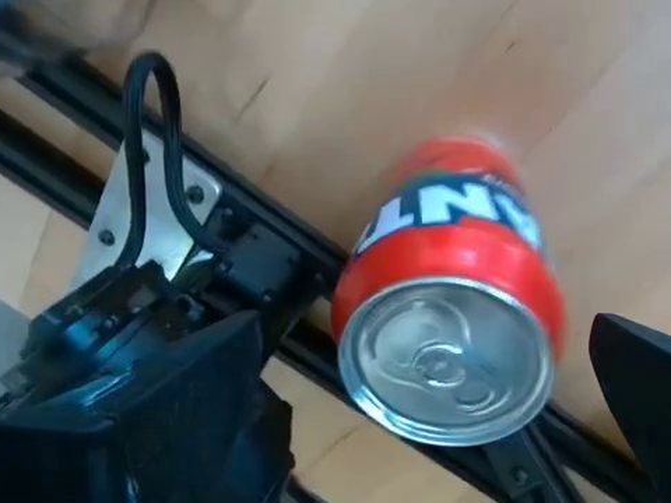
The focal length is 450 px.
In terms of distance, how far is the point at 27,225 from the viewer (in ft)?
0.93

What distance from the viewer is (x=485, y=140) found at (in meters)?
0.20

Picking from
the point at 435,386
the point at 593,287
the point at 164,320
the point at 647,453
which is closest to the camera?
the point at 647,453

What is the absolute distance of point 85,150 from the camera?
24.7cm

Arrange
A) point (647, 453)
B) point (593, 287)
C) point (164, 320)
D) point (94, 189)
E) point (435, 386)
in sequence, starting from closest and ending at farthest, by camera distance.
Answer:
point (647, 453), point (435, 386), point (164, 320), point (593, 287), point (94, 189)

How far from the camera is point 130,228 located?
22.0cm

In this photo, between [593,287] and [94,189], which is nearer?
[593,287]

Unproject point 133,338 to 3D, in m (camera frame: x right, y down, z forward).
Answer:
(-0.057, 0.025, 0.132)

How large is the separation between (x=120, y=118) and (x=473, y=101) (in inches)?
6.35

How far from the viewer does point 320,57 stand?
20.1 cm

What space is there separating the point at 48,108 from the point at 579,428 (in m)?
0.34

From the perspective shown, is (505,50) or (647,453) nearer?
(647,453)

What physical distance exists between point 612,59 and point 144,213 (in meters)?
0.21

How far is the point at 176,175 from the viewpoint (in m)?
0.20

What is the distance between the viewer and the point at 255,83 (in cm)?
21.2

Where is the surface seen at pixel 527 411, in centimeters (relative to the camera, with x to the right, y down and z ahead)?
(5.2, 4.3, 11.8)

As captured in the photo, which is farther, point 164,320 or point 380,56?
point 380,56

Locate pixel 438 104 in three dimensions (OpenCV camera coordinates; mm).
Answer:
(46, -65, 198)

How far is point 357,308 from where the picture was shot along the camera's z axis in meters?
0.12

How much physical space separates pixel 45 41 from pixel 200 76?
0.07m

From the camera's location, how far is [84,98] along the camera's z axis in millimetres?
217

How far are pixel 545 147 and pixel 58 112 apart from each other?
24.0 centimetres

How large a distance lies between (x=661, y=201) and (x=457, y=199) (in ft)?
0.43
